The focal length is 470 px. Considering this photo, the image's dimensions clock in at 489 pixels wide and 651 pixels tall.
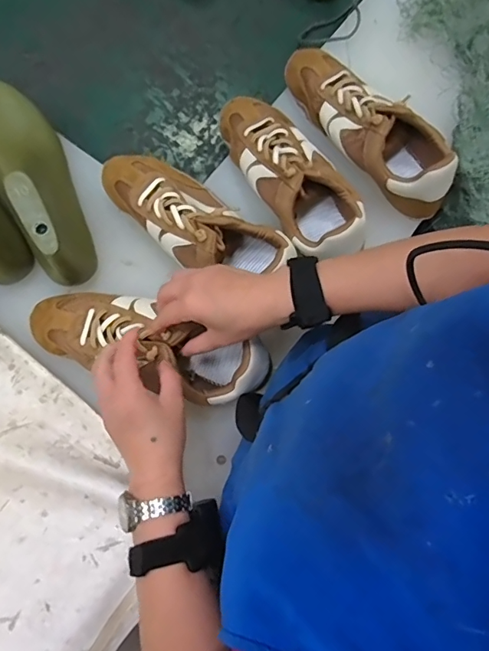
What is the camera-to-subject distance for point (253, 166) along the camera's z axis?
1.739ft

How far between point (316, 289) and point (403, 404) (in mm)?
176

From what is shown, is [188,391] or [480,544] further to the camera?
[188,391]

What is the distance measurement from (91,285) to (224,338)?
199 millimetres

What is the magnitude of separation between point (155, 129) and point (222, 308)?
364 mm

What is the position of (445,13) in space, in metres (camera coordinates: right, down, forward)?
(0.269, -0.418, 0.623)

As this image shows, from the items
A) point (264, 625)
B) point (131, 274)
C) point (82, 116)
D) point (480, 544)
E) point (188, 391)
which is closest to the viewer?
point (480, 544)

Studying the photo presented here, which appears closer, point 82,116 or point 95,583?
point 95,583

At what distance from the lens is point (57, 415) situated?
50.1 cm

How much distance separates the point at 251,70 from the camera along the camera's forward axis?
2.210 ft

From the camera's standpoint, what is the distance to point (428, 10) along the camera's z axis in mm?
628

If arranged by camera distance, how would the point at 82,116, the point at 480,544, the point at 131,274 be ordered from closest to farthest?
the point at 480,544
the point at 131,274
the point at 82,116

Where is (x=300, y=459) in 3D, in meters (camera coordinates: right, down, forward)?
(0.029, 0.068, 0.237)

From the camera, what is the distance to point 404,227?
1.893 feet

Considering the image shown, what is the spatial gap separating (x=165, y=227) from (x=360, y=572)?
39.9 centimetres

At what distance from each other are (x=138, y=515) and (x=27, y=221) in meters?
0.30

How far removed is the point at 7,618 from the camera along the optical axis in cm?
45.8

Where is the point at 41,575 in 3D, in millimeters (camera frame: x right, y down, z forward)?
(-205, 252, 469)

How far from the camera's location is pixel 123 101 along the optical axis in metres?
0.65

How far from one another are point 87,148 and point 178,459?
0.45 metres

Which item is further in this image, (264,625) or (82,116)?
(82,116)

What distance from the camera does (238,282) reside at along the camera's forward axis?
1.334ft

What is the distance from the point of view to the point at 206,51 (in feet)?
2.21
